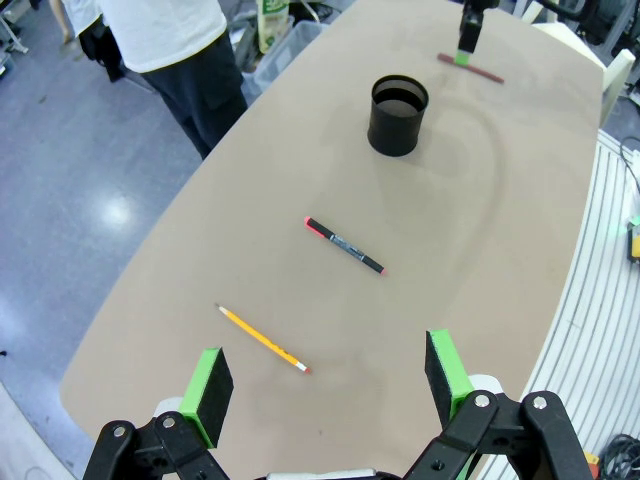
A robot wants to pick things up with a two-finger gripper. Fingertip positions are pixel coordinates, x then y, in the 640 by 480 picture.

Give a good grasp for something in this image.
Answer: [[368, 104], [427, 115]]

